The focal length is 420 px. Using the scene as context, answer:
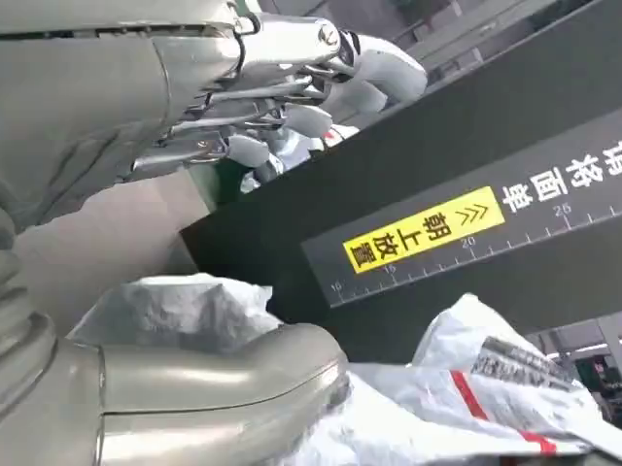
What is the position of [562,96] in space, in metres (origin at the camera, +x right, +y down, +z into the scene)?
(0.131, -0.071, 0.223)

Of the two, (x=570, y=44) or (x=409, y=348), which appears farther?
(x=409, y=348)

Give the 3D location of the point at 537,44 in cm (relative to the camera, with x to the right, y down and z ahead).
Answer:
(11.8, -9.8, 22.1)

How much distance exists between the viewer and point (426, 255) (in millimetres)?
274

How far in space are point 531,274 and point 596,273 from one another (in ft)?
0.106

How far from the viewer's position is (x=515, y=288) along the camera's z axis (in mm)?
257

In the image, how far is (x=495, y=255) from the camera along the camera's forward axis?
25.7 centimetres

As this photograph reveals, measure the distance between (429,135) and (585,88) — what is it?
0.263 ft

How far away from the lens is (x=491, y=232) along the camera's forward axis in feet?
0.835

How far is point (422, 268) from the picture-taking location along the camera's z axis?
0.909 feet

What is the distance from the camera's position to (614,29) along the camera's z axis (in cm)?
20.8

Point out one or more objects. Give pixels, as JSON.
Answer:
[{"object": "white parcel", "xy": [481, 389]}]

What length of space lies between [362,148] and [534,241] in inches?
4.58

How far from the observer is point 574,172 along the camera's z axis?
23.0 cm

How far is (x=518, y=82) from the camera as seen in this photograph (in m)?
0.229

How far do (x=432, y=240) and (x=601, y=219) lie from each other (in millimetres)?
89
